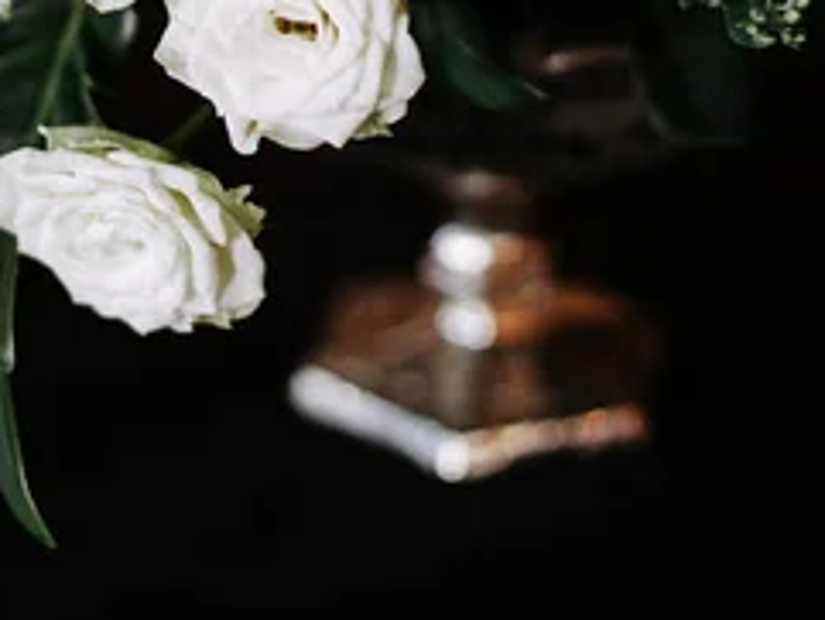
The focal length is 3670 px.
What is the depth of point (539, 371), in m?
0.960
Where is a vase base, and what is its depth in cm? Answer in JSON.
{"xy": [480, 378], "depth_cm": 95.5}
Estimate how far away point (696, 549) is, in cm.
89.0
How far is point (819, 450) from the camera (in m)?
0.941
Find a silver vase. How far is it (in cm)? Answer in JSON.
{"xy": [498, 299], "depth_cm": 97.4}
